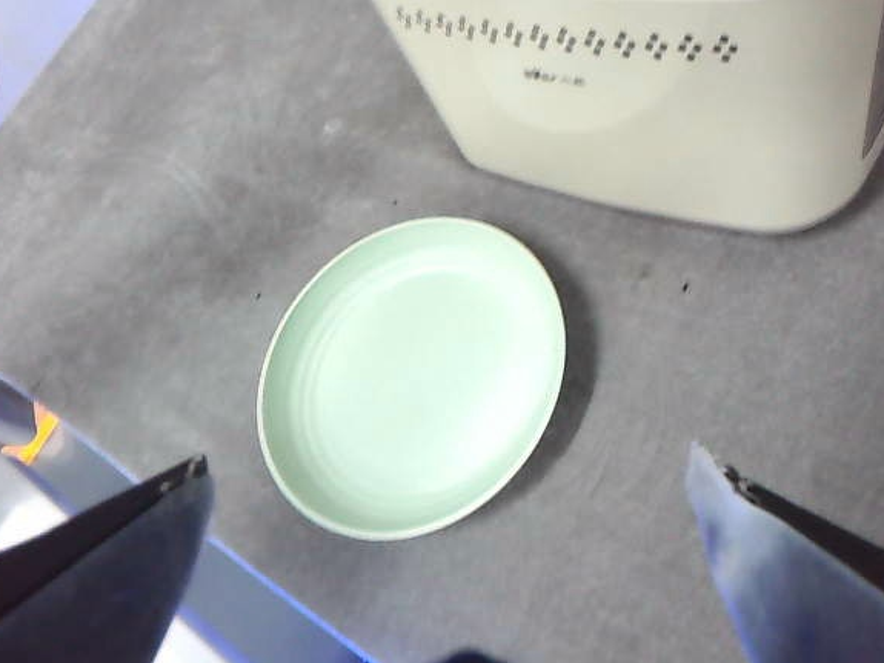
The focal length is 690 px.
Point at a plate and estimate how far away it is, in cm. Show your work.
Location: (412, 377)
Edge pixels: (297, 510), (525, 248)
Size in the image = √((525 − 297)² + (510 − 248)²) = 347 px
True size ≈ 19.9 cm
Depth = focal length × true size ÷ size in the image = 690 × 19.9 ÷ 347 = 39.6 cm
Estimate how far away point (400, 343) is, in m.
0.438
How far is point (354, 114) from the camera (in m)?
0.552
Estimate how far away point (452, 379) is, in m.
0.411
